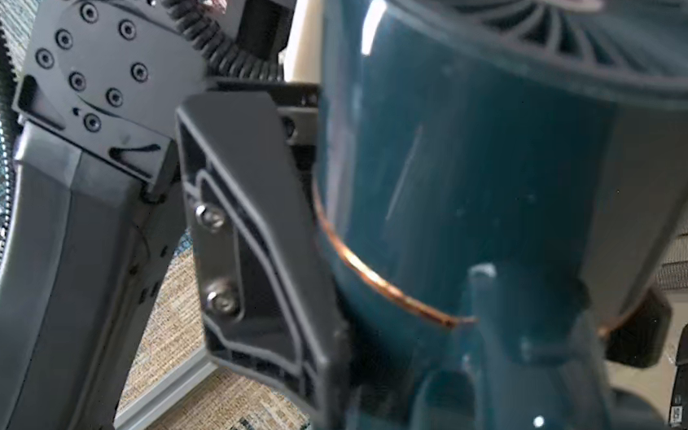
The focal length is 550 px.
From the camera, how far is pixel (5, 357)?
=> approximately 11.2 inches
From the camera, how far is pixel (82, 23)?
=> approximately 10.0 inches
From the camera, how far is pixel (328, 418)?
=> approximately 4.1 inches
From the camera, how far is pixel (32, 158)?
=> approximately 10.5 inches
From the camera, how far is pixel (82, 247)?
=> approximately 10.6 inches
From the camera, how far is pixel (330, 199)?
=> approximately 4.0 inches
